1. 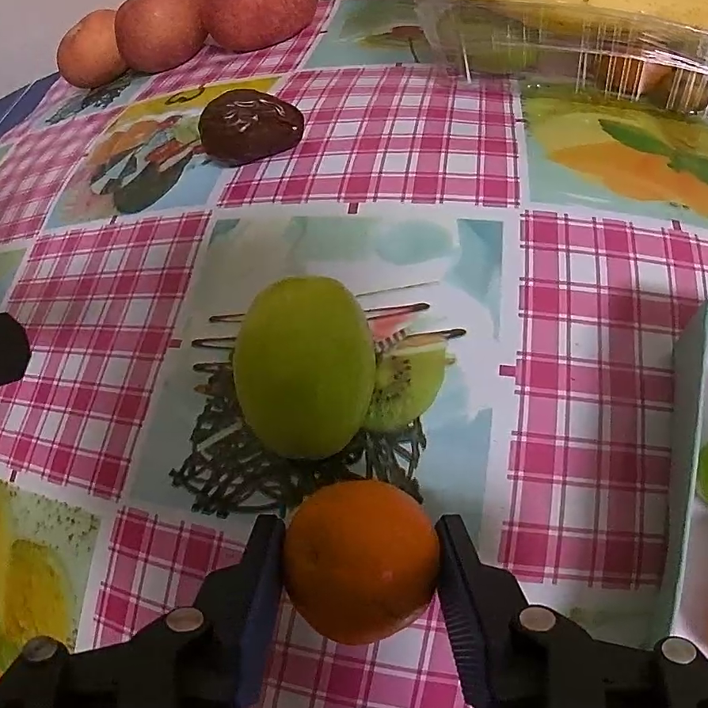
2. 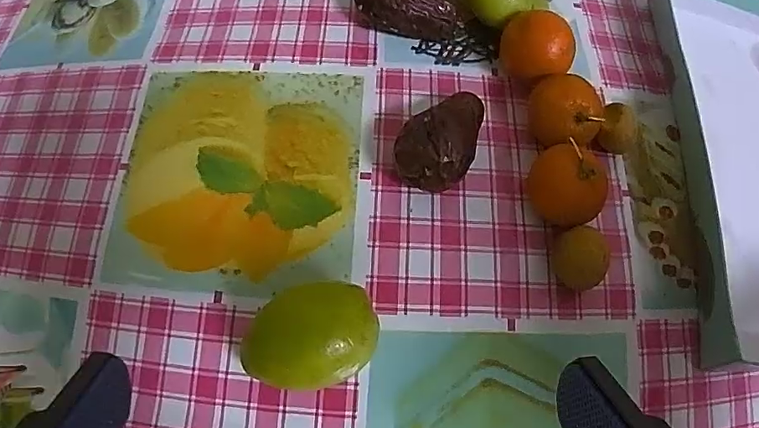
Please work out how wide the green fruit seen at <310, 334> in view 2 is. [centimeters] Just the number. 5.1
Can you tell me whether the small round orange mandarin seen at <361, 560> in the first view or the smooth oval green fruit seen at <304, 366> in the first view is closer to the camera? small round orange mandarin
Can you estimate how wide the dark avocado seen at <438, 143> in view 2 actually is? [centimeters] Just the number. 3.2
